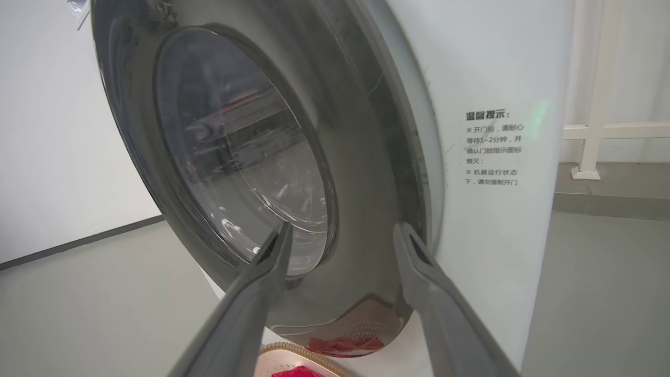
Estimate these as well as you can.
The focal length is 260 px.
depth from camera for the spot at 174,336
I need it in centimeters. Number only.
74.0
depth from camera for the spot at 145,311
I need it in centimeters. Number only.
84.7
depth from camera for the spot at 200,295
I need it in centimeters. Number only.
87.8
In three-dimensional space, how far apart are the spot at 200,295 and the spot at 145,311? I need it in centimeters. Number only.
18.2
